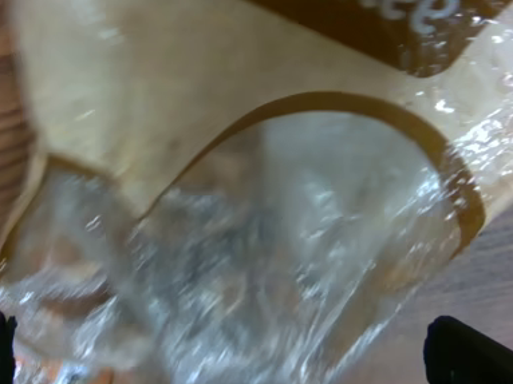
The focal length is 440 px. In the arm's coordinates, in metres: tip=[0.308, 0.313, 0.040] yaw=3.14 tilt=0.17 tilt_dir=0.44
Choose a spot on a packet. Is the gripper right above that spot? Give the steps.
Packet: pixel (310, 97)
Spot straight below the gripper: (252, 229)
Offset right in the image: about 0.013 m
Offset up in the image: about 0.040 m
Image right, in the arm's axes = (cos(yaw), sin(yaw)) = (cos(3.14), sin(3.14)) = (-1.000, 0.002)
Image up, in the arm's axes = (-sin(yaw), cos(yaw)) = (-0.002, -1.000)
Move = offset right * image right + offset up * image up = 0.013 * (-1.000, 0.002) + 0.040 * (-0.002, -1.000) = (-0.013, -0.040) m
Goal = tip + move = (0.308, 0.313) + (-0.013, -0.040) = (0.295, 0.273) m
Length of the move = sqrt((-0.013)^2 + (-0.040)^2) = 0.042 m
Lined up (within 0.02 m)? 0.042 >= 0.02, so no
